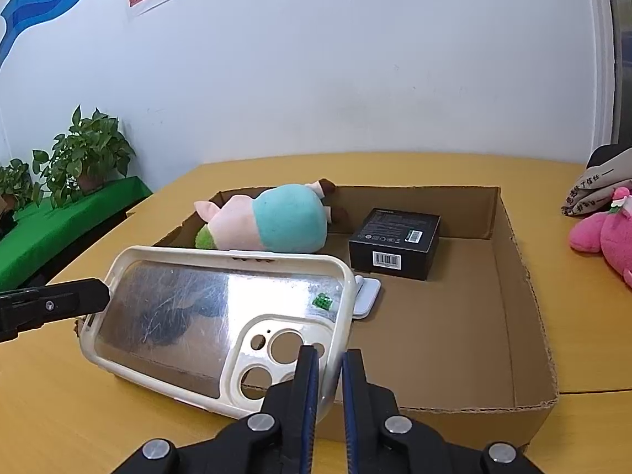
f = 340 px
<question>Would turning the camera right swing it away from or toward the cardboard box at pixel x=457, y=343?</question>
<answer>toward</answer>
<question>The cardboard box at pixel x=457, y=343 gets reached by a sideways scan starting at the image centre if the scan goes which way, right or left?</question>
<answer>right</answer>
